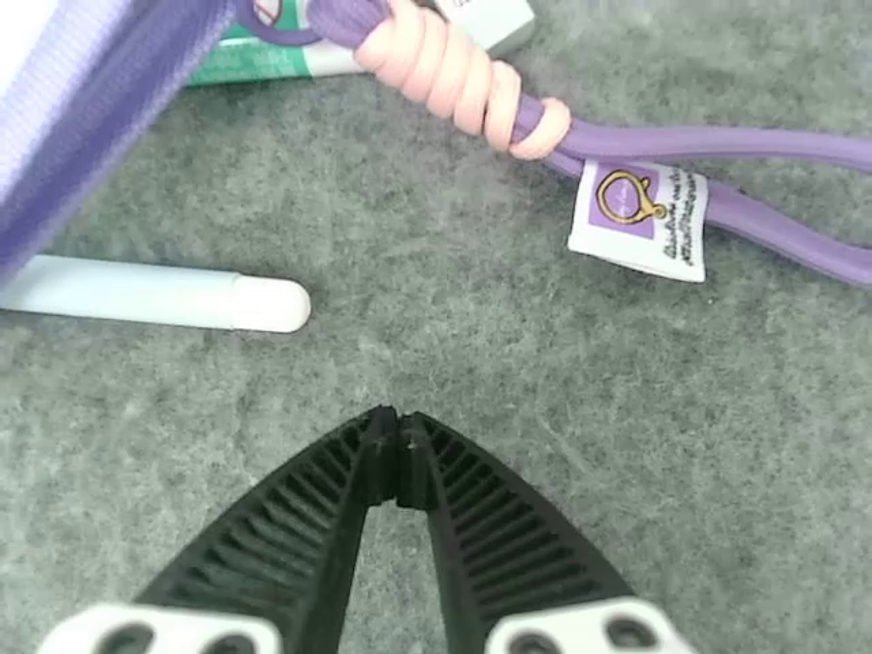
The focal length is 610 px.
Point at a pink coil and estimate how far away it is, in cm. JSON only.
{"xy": [455, 82], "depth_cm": 12.2}
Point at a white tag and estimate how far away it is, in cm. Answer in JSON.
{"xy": [638, 218], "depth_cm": 12.9}
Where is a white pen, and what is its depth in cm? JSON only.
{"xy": [149, 293], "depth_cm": 12.5}
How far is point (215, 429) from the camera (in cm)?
13.4
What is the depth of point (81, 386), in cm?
13.3
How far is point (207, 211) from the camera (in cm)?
13.7
